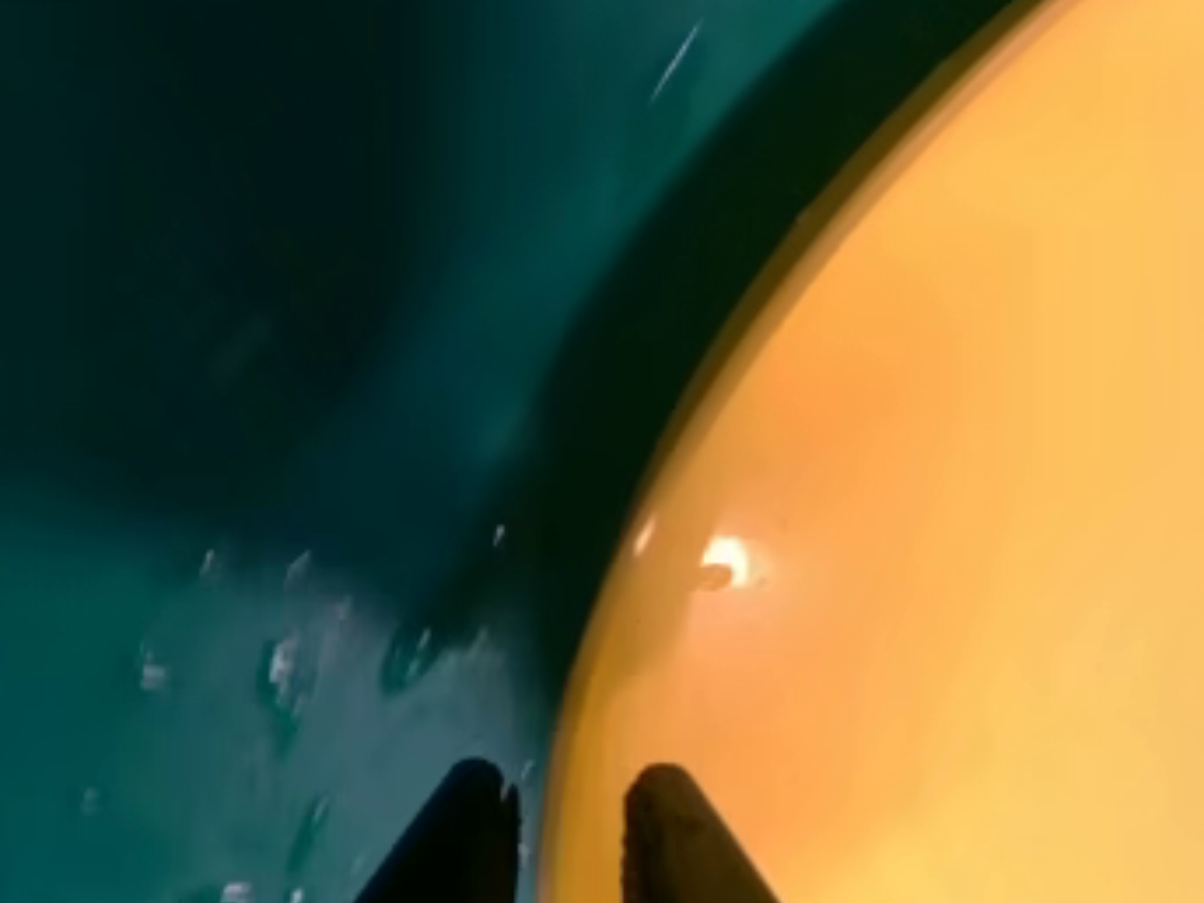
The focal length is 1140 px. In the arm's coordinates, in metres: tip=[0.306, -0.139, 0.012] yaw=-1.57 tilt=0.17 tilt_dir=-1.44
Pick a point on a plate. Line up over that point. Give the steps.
Plate: pixel (1125, 446)
Going straight down, the gripper lands at: (532, 704)
Gap right in the image ~ 0.055 m
Gap up in the image ~ 0.025 m
Image right, in the arm's axes = (cos(yaw), sin(yaw)) = (cos(-1.57), sin(-1.57)) = (0.001, -1.000)
Image up, in the arm's axes = (-sin(yaw), cos(yaw)) = (1.000, 0.001)
Move = gap right * image right + gap up * image up = 0.055 * (0.001, -1.000) + 0.025 * (1.000, 0.001) = (0.025, -0.055) m
New position = tip + move = (0.306, -0.139) + (0.025, -0.055) = (0.331, -0.194) m
Length of the move = sqrt(0.025**2 + (-0.055)**2) = 0.060 m
Lined up already (within 0.02 m)? 0.060 >= 0.02, so no
